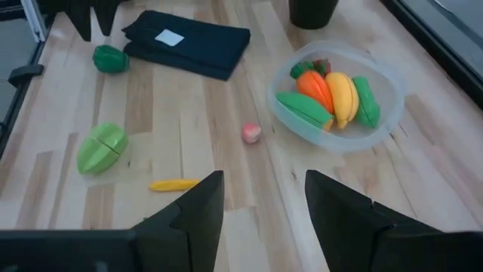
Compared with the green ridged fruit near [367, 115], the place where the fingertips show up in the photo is lower.
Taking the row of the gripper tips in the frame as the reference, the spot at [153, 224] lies below it.
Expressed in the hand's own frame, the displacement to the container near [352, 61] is 16 cm to the right, 3 cm up and 31 cm forward.
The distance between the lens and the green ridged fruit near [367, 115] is 34 cm.
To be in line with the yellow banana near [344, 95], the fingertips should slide 13 cm to the right.
